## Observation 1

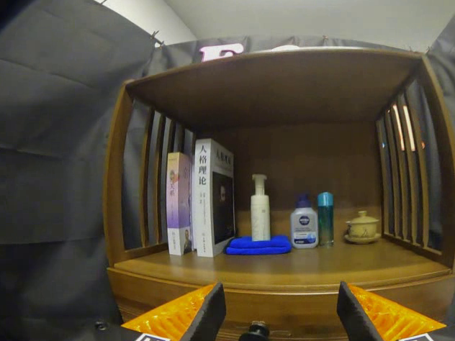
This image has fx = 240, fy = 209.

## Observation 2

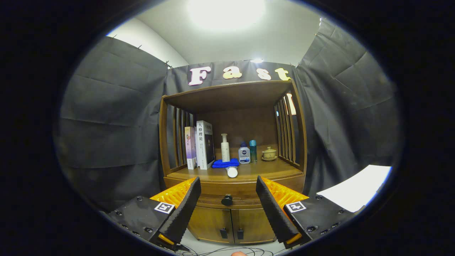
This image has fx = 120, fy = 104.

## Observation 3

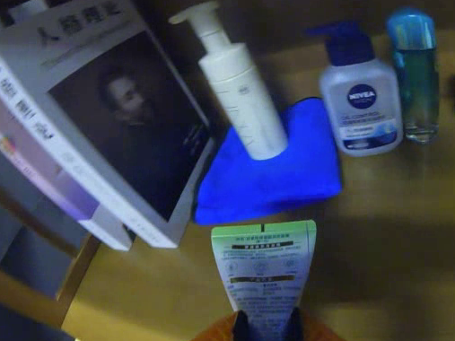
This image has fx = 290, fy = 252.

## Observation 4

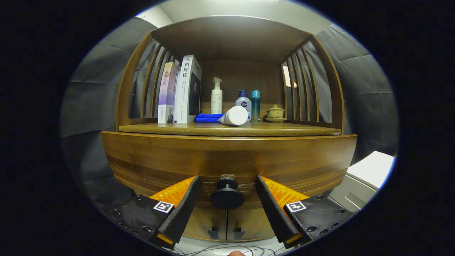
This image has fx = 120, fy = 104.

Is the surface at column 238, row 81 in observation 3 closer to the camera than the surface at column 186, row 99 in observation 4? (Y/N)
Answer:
Y.
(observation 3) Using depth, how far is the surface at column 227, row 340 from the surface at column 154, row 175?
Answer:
18.5 centimetres.
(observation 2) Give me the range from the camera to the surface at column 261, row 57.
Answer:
228.0 centimetres.
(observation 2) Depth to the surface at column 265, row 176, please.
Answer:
37.6 centimetres.
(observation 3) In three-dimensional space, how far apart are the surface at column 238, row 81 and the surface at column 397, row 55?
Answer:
12.9 centimetres.
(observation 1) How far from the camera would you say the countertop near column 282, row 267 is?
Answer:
34.3 centimetres.
